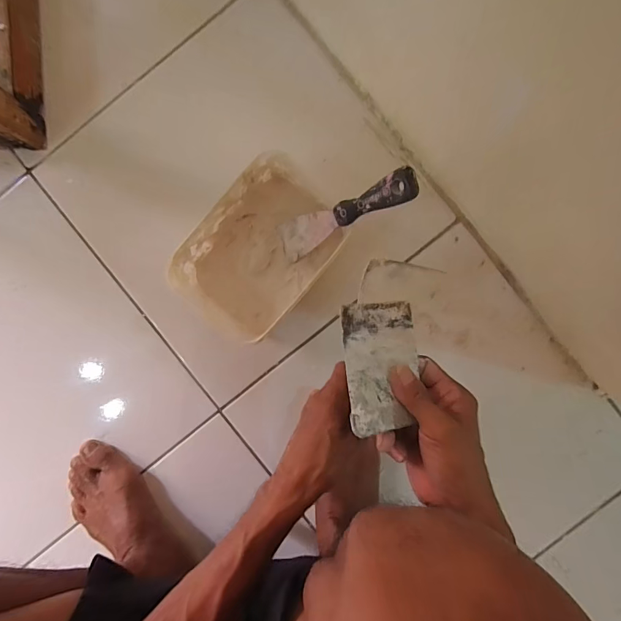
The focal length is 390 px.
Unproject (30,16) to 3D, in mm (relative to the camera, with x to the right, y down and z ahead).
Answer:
(-354, -371, 495)

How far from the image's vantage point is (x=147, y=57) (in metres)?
0.51

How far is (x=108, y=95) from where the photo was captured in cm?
50.4

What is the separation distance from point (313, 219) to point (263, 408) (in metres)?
0.24

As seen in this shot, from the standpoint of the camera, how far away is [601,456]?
51.4 centimetres

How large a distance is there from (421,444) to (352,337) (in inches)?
4.00

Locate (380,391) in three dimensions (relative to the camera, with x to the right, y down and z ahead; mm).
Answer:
(58, 67, 326)

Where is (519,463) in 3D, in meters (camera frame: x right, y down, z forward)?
(0.272, 0.200, 0.510)

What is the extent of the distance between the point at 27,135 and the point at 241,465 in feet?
1.68

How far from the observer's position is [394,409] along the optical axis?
1.072 ft

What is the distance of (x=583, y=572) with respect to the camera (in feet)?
1.63

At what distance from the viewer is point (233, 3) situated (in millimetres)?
508

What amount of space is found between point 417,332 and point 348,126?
0.28m

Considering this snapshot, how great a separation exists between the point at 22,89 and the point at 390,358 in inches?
21.38

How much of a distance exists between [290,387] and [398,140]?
1.142ft

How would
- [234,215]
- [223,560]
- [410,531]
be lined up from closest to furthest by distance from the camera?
1. [410,531]
2. [223,560]
3. [234,215]

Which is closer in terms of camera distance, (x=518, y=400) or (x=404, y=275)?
(x=404, y=275)

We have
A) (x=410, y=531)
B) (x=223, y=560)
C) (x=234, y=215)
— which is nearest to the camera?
(x=410, y=531)

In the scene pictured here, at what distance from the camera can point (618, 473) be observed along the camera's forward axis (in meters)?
0.51

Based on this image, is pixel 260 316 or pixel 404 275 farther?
pixel 260 316

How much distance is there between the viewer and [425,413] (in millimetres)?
313

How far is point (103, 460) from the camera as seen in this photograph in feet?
1.62

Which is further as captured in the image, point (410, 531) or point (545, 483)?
point (545, 483)
